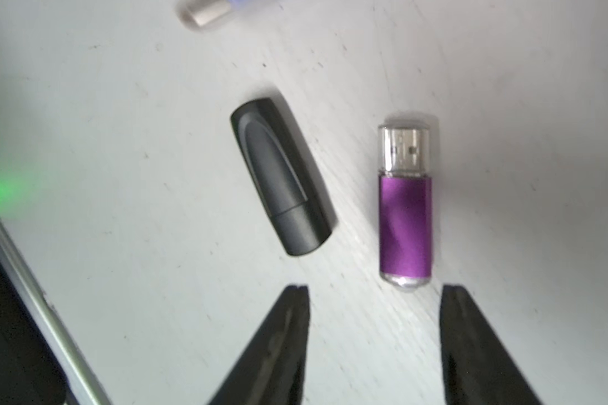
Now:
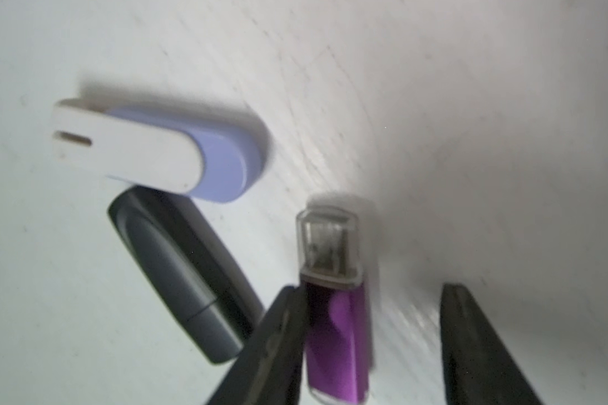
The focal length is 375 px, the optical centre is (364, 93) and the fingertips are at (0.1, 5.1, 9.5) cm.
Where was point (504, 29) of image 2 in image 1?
out of view
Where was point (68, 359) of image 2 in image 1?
[170, 269]
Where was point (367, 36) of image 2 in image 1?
out of view
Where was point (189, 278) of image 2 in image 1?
[284, 181]
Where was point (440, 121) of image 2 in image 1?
[500, 58]
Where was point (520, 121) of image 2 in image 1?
[563, 54]
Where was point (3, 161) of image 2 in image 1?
[135, 97]
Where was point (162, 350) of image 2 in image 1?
[251, 255]
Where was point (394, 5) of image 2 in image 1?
out of view
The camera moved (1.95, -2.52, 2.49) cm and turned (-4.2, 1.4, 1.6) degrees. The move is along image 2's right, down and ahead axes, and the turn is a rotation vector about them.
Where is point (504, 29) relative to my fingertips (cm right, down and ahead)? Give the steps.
Match in image 1: out of view, so can't triangulate
Estimated depth ≈ 7.9 cm
Right of the camera = (x − centre x) × depth / focal length = (504 − 364) × 7.9 / 375 = 2.9 cm
Down from the camera = (y − centre y) × depth / focal length = (29 − 93) × 7.9 / 375 = -1.3 cm
From the fingertips = (right, down, depth) − fingertips = (2.9, -1.3, 7.9) − (0.1, 5.1, 9.5) = (2.8, -6.4, -1.6) cm
Is that point where the fingertips would close? no
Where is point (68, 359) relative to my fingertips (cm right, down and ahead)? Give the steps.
Match in image 1: (170, 269)
Lens distortion: small
With the camera's turn undone = (170, 269) rotated by (4.2, -1.4, -1.6) degrees = (169, 244)
Disparity in y = 244 − 359 = -115 px
Pixels from centre = 244 − 93 = 151 px
Depth = (focal length × move down − pixels from centre × move ahead) / disparity = (375 × (-2.52) − 151 × 2.49) / (-115) = (-945 − 375.99) / (-115) = -1320.99 / (-115) = 11.5 cm
Right of the camera ≈ -9.1 cm
Down from the camera ≈ 7.6 cm
From the fingertips = (right, down, depth) − fingertips = (-9.1, 7.6, 11.5) − (0.1, 5.1, 9.5) = (-9.2, 2.5, 2.0) cm
Is that point where the fingertips would close? no
